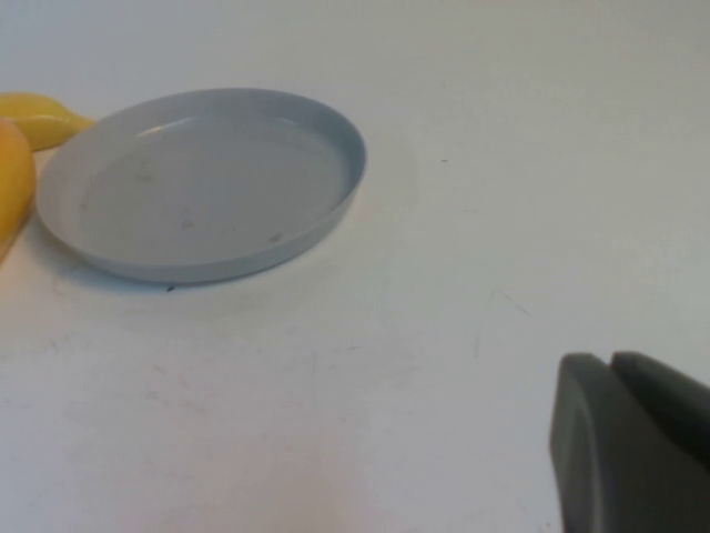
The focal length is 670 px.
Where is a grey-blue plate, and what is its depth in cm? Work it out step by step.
Position in the image: (201, 183)
Endpoints: (38, 216), (366, 158)
Span in pixels = sqrt((366 - 38)^2 + (216 - 158)^2) = 333 px
Physical span: about 19.2 cm
Distance = focal length * physical span / span in pixels = 670 * 19.2 / 333 = 38.6 cm
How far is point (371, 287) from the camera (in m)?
0.351
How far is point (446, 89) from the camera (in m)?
0.521
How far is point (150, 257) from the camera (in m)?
0.366
